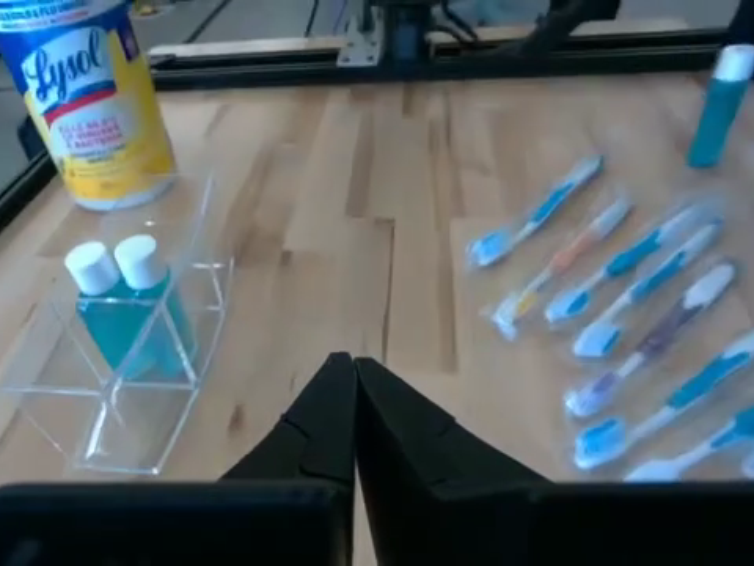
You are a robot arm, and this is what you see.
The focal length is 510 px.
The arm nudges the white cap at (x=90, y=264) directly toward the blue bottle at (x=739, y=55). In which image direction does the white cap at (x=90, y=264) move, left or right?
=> right
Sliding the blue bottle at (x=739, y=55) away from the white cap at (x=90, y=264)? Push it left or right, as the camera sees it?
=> right
